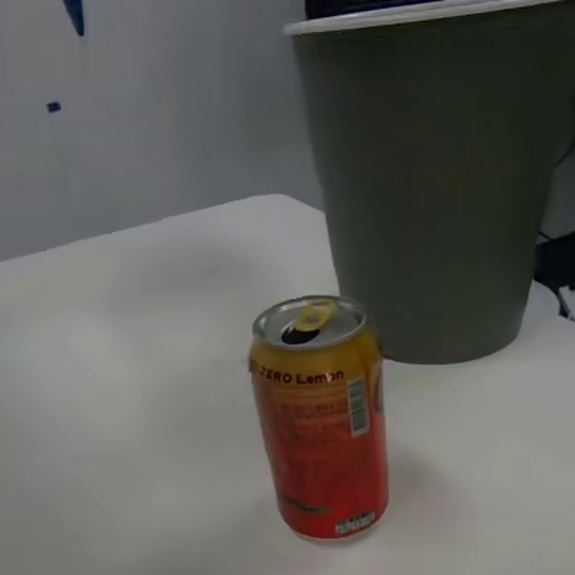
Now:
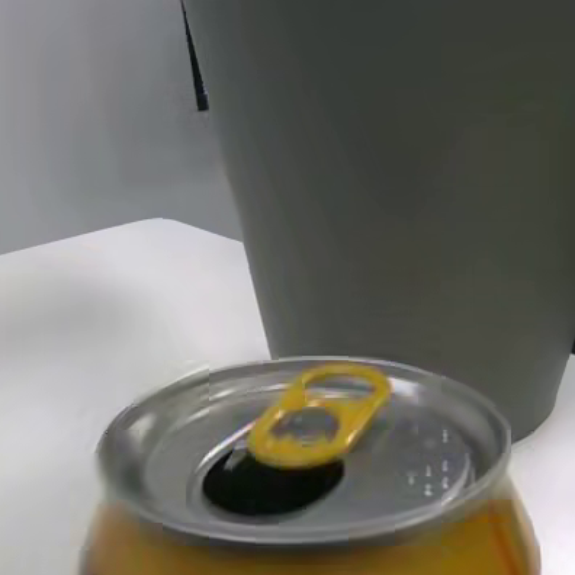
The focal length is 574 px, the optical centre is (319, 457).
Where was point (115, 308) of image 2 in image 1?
[239, 266]
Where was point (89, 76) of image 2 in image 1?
[218, 62]
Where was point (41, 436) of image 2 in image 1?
[197, 343]
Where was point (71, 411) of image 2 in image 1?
[214, 330]
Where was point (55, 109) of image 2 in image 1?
[189, 92]
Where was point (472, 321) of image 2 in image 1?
[449, 278]
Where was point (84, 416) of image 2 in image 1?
[223, 333]
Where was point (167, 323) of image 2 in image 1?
[276, 277]
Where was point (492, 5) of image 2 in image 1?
[446, 121]
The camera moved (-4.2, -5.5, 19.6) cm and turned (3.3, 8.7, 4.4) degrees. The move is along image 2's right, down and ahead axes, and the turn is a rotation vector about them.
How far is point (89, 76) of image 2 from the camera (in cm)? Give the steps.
In image 1: (218, 62)
Lens distortion: too large to triangulate
Depth by eye ~ 134.2 cm
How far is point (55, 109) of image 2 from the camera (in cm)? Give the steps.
In image 1: (189, 92)
Lens distortion: too large to triangulate
Depth by eye ~ 133.2 cm
